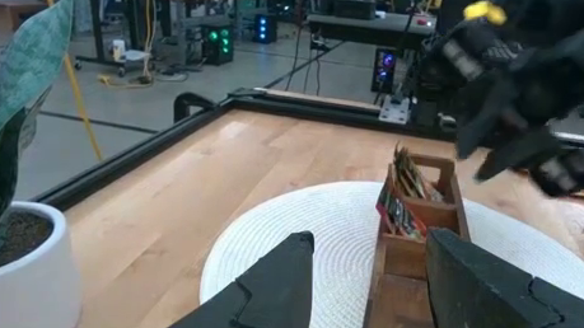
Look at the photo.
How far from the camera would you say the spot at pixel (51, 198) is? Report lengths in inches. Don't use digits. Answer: eighteen inches
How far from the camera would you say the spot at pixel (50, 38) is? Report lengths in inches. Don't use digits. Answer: ten inches
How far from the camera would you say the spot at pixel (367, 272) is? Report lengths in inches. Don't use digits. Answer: fourteen inches
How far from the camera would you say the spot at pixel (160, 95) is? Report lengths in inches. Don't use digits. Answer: one hundred twenty-eight inches
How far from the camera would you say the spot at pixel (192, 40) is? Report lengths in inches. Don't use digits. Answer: one hundred fifty-six inches
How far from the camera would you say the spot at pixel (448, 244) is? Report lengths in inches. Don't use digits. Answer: four inches
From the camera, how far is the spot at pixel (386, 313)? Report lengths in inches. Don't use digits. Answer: ten inches
